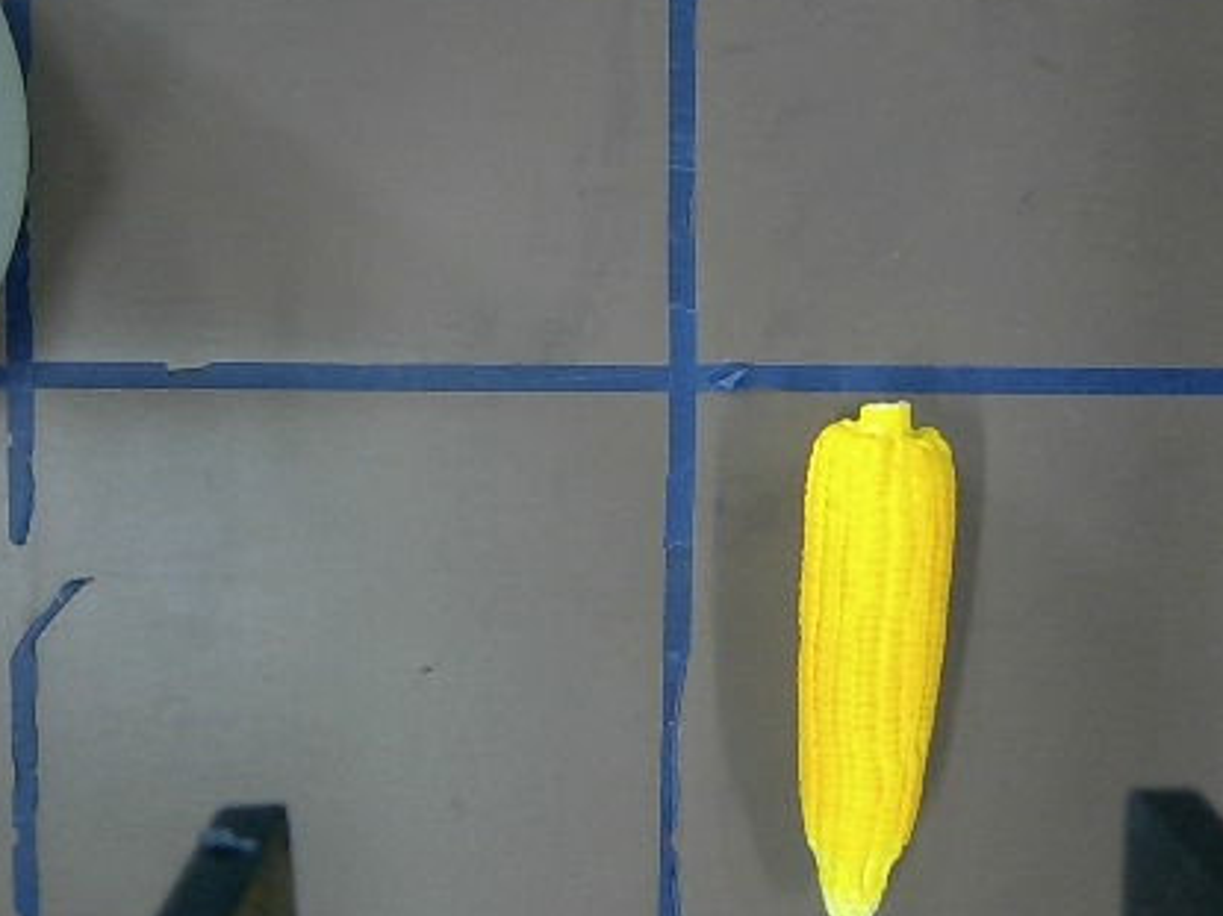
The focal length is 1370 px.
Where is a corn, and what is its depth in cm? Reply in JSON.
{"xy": [882, 487], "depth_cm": 45.6}
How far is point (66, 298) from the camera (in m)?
0.503
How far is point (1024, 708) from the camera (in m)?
0.502
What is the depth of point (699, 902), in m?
0.509
